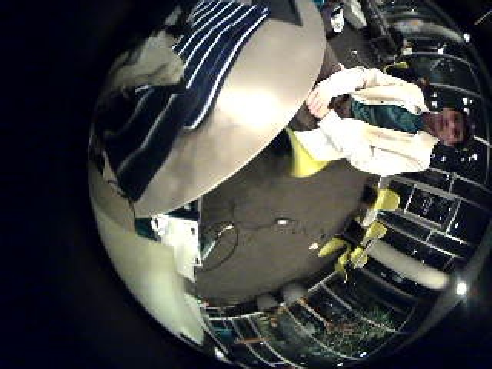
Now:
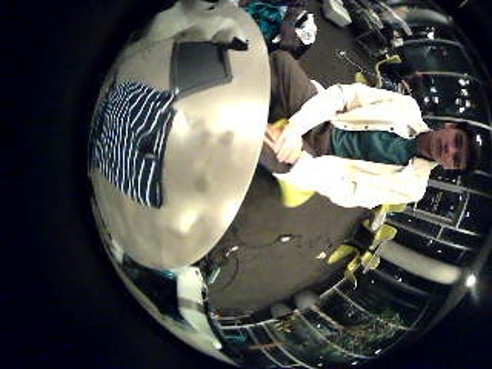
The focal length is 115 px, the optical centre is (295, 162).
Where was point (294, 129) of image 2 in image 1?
[325, 89]
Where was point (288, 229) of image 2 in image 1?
[286, 213]
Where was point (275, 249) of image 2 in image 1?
[270, 233]
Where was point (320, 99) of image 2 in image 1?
[345, 74]
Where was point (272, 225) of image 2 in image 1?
[272, 205]
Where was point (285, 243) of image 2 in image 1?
[280, 227]
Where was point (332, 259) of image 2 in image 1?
[324, 251]
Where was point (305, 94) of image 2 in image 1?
[333, 67]
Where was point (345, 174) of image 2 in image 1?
[364, 138]
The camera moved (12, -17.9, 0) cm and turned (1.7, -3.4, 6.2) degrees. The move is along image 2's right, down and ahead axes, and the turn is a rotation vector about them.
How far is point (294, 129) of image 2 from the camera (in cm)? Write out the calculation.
Match in image 1: (325, 89)
Lens distortion: too large to triangulate
Depth by eye ≈ 42.9 cm
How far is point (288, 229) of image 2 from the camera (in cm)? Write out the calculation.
Match in image 1: (286, 213)
Lens distortion: too large to triangulate
Depth by eye ≈ 123.5 cm
